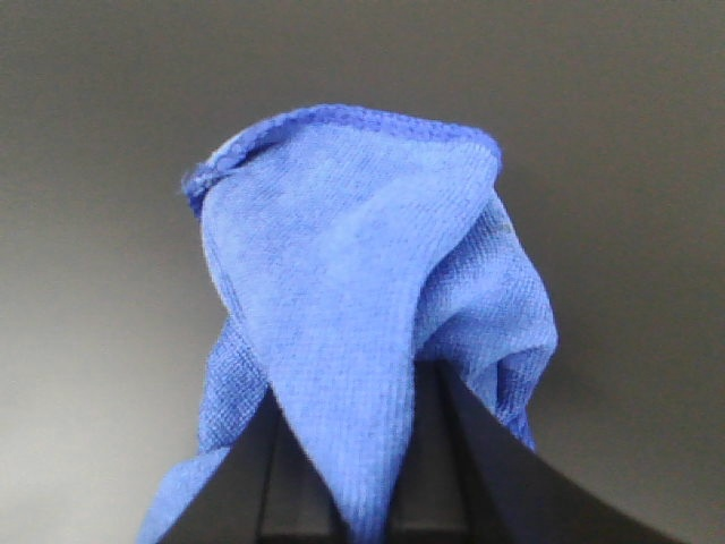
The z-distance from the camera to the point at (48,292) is 16.9 cm.
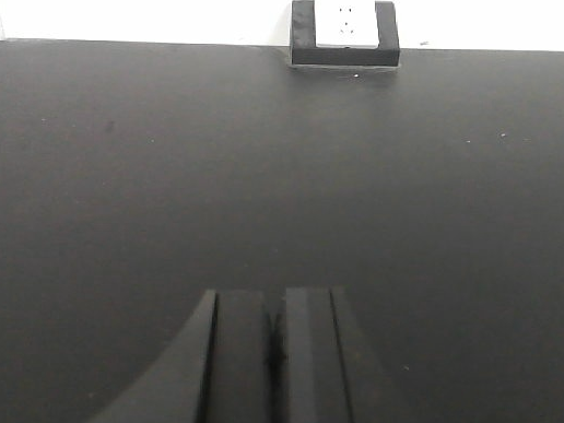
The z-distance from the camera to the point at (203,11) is 76.5 cm.
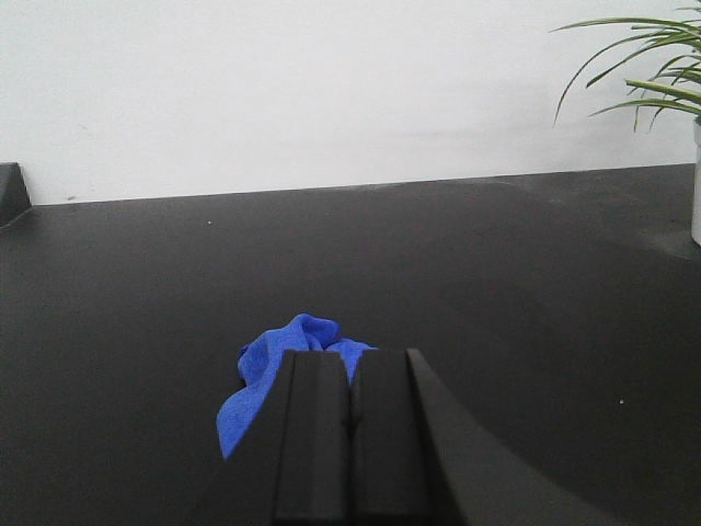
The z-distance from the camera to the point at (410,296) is 52.4 cm.
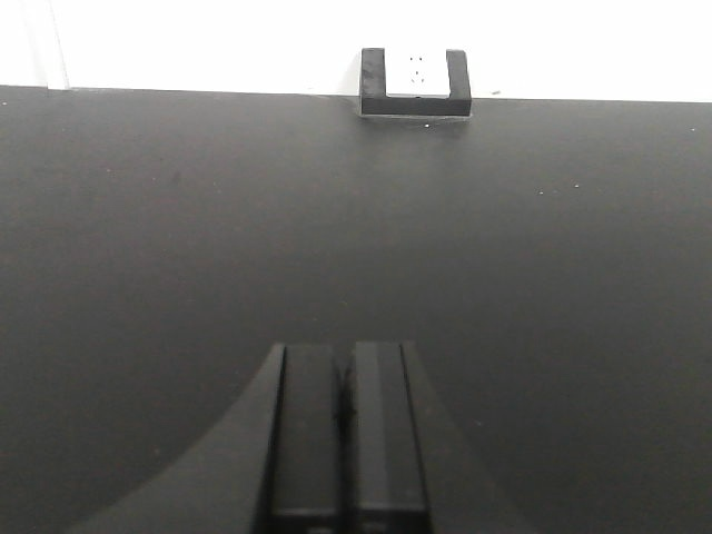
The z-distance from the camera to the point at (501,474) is 27.0 cm.
